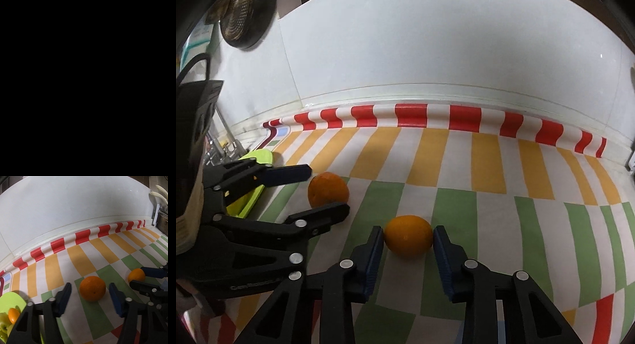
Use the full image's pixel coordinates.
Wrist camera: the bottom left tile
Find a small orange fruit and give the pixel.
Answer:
(13,315)

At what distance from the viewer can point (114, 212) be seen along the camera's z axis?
234mm

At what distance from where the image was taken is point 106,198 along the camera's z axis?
18.8cm

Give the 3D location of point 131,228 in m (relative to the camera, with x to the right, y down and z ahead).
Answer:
(0.204, -0.139, 0.283)

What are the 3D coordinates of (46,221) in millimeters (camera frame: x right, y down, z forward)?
(-102, -102, 175)

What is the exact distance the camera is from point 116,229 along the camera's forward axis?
9.92 inches

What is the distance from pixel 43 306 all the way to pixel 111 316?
0.10m

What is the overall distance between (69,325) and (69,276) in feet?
0.33

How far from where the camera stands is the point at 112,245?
0.712 ft

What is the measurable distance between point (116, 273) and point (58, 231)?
0.19m

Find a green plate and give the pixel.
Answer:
(12,298)

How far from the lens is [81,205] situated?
185mm

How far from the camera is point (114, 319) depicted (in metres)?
0.09

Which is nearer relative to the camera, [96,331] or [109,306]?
[96,331]

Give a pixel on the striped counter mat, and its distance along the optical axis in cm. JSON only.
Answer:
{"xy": [78, 258], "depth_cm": 19.5}

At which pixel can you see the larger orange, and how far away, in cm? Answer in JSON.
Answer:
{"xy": [92, 288], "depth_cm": 10.3}

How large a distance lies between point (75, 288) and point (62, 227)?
16.6cm

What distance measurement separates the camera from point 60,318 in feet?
0.34

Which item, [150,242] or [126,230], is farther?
[126,230]

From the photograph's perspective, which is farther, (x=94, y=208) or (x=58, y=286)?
(x=94, y=208)

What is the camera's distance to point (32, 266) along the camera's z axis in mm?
201
